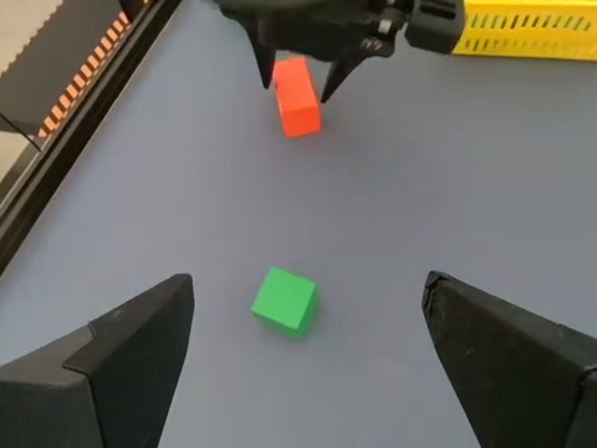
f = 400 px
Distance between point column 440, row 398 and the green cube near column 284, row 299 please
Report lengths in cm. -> Approx. 10.2 centimeters.
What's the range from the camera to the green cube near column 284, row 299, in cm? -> Approx. 23.3 centimeters.
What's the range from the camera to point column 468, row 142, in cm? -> Approx. 31.0 centimeters.
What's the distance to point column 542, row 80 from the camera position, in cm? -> Approx. 33.1 centimeters.
